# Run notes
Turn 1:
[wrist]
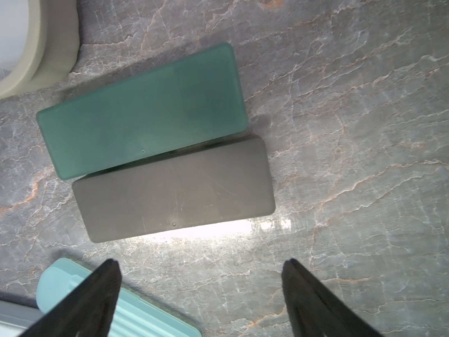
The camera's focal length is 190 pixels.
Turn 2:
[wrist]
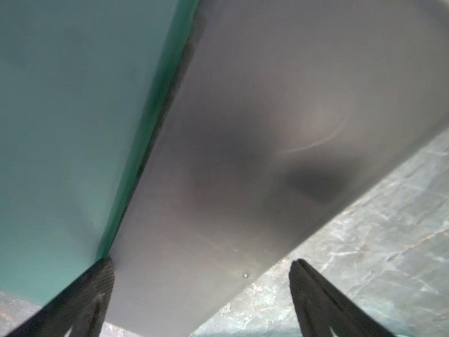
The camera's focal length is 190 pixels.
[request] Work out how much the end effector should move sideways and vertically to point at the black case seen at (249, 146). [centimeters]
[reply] Right 1.5 cm, up 6.7 cm.
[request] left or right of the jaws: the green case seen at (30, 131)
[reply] Left.
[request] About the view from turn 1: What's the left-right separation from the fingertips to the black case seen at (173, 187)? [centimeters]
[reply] Left 2.4 cm.
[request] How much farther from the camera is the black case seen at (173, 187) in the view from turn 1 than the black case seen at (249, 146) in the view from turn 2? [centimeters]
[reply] 11.8 cm.
